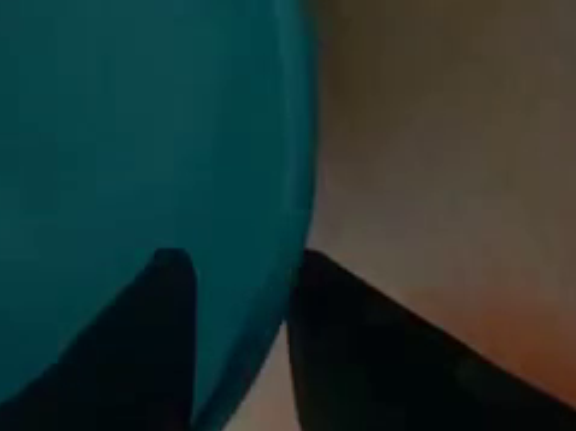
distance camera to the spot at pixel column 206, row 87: 5.7in
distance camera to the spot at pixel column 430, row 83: 6.0in
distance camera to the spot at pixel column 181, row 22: 5.7in
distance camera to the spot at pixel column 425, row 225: 6.3in
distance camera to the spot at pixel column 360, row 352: 3.1in
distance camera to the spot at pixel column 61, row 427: 2.3in
